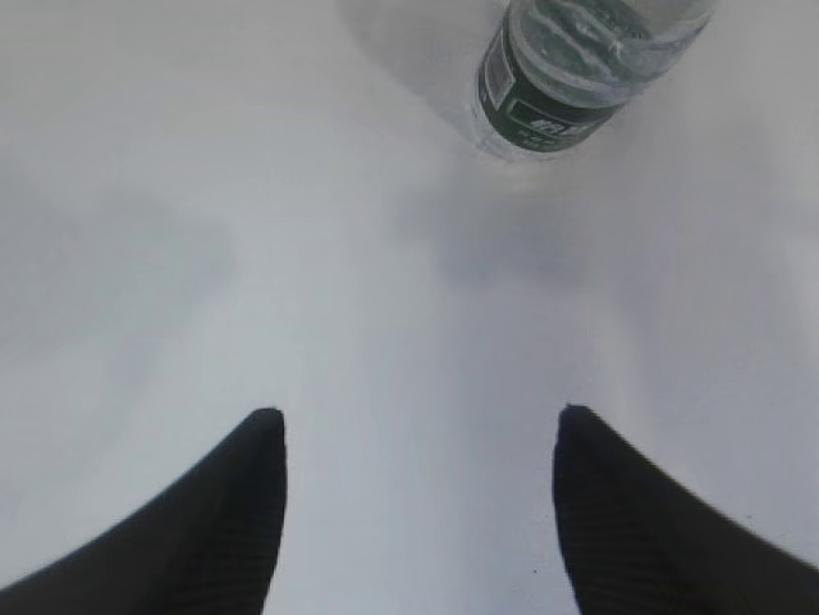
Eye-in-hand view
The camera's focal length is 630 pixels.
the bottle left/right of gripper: right
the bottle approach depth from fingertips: 0.109 metres
